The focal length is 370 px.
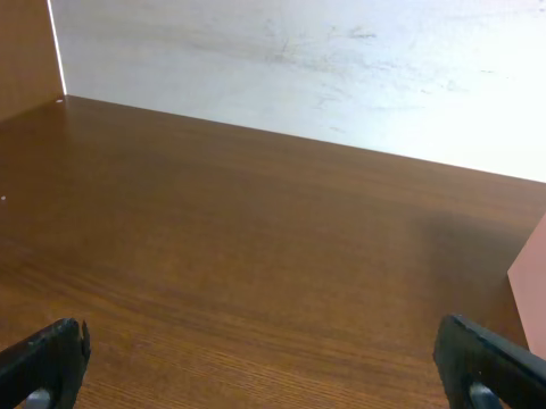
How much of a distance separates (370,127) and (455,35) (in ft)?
0.556

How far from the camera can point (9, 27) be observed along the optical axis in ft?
1.845

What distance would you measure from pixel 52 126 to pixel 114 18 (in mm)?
206

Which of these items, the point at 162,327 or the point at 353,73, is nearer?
the point at 162,327

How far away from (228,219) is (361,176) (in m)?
0.222

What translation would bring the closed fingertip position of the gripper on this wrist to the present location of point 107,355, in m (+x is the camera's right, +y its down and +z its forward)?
(-0.118, 0.076, 0.170)

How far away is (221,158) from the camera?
0.541 meters

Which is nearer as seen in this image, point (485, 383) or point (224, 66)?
point (485, 383)

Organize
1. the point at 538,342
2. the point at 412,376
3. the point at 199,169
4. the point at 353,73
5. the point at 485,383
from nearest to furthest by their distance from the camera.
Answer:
the point at 485,383
the point at 412,376
the point at 538,342
the point at 199,169
the point at 353,73

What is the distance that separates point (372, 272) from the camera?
0.369m

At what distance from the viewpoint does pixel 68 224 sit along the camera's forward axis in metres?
0.383

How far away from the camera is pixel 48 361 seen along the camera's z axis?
0.254 feet

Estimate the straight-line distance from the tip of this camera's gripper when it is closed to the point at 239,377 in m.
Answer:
0.190

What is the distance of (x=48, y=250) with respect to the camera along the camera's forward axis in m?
0.348

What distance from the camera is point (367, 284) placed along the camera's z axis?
35.5cm

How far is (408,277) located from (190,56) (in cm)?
48.2

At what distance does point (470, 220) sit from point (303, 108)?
0.995 ft

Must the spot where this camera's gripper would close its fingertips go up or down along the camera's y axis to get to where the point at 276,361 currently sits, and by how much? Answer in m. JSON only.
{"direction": "down", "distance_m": 0.084}

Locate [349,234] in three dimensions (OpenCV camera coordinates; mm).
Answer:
(86, 34, 419)

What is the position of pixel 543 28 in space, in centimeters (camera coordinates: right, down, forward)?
(34.9, -22.7, 48.2)

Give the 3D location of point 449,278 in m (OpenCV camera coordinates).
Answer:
(0.177, 0.075, 0.373)

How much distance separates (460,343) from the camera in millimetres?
86

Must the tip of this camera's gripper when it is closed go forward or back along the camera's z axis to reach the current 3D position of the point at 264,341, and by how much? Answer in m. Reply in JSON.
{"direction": "forward", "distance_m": 0.194}

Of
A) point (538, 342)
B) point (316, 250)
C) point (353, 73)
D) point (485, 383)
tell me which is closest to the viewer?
point (485, 383)

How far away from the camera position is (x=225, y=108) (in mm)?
642

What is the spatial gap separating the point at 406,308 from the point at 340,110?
36.0 cm

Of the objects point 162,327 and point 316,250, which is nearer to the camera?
point 162,327
